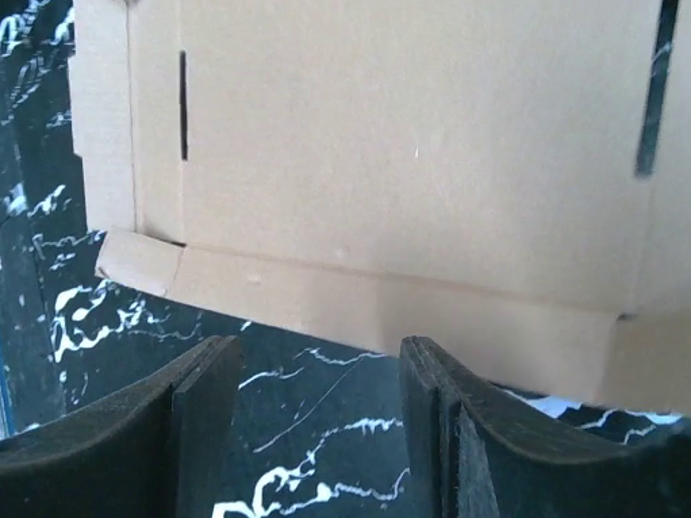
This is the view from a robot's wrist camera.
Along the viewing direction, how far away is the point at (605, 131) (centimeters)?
~16.4 centimeters
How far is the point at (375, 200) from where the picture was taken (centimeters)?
~20.7 centimeters
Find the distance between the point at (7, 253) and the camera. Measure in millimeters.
~366 millimeters
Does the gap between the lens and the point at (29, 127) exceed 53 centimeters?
no
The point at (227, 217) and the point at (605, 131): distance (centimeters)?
~16.0 centimeters
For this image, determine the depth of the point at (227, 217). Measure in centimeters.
~24.9 centimeters
